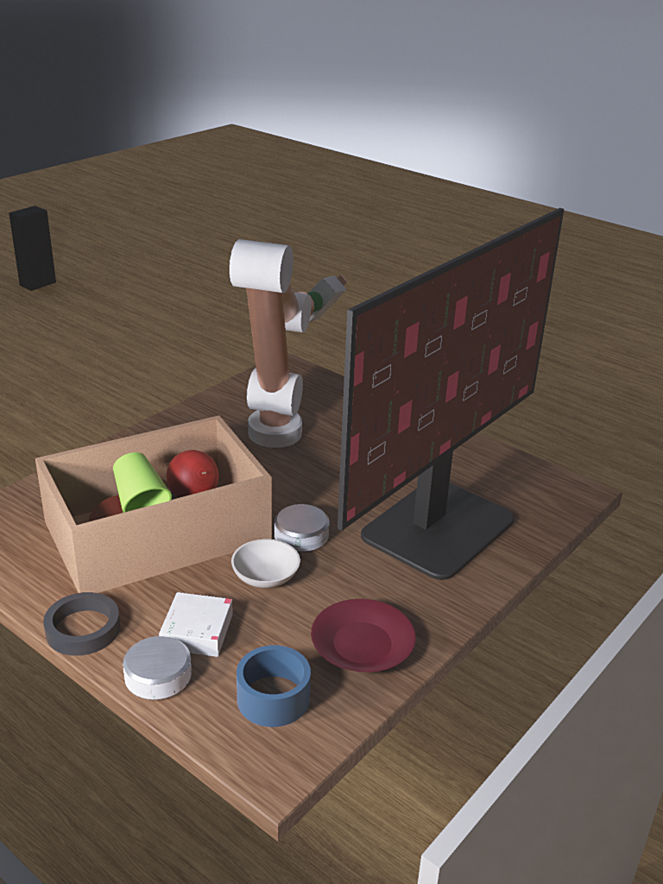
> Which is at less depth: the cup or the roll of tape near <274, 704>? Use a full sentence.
Checking the cup against the roll of tape near <274, 704>, the one with less depth is the roll of tape.
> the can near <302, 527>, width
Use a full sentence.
The can near <302, 527> measures 0.3 ft across.
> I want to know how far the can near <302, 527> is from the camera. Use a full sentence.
The distance between the lens and the can near <302, 527> is 4.8 ft.
